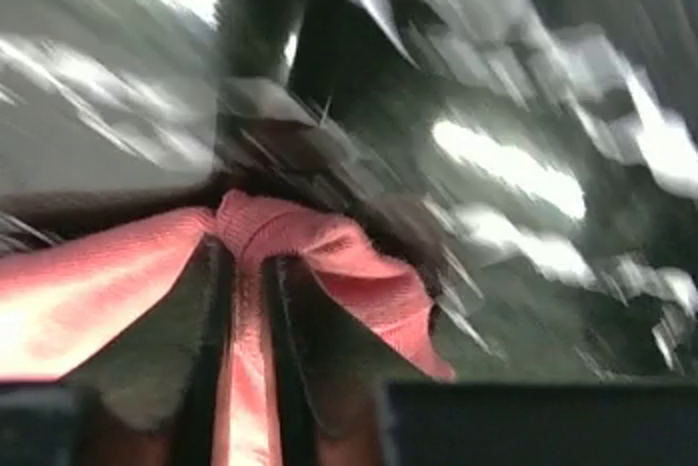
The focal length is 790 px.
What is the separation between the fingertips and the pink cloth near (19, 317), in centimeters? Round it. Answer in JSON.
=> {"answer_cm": 5}
